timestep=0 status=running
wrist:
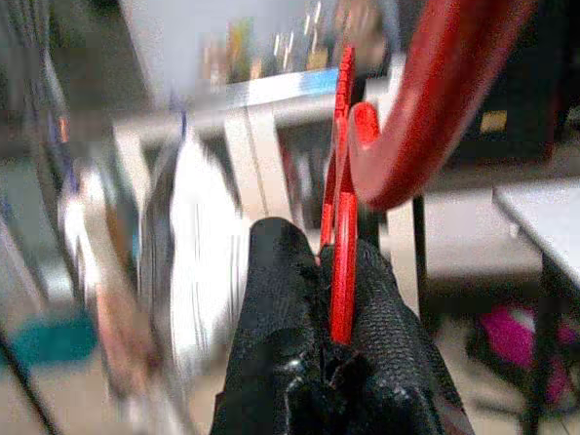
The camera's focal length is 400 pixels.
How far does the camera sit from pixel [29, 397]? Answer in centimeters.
78
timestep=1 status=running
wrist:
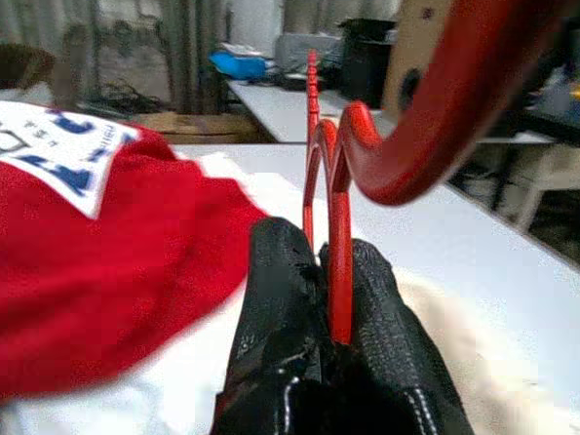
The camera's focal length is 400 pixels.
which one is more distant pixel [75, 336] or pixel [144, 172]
pixel [144, 172]
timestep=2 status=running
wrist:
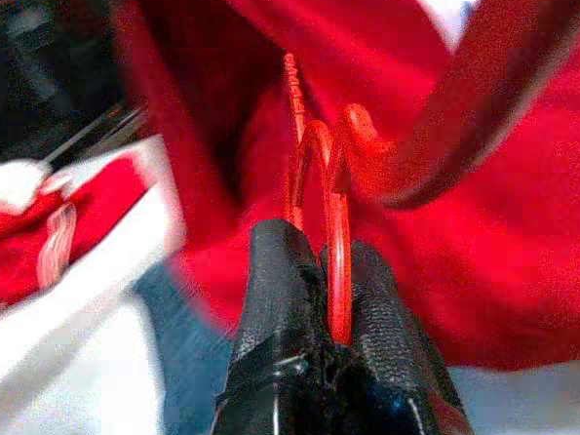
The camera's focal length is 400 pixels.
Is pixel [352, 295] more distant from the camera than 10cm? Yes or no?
no
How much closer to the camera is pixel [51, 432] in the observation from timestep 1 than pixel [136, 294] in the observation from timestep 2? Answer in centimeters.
18
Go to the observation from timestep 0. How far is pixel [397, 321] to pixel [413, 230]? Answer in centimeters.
95
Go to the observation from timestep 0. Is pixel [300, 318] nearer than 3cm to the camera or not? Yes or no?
no
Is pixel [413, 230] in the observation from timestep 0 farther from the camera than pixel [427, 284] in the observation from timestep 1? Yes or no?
yes
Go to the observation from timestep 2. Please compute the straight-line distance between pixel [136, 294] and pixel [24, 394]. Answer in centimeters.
13
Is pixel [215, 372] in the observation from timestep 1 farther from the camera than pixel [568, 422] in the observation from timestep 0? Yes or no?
no
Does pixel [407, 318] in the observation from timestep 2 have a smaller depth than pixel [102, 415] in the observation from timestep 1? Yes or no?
yes
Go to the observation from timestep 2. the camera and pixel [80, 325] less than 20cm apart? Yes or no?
no
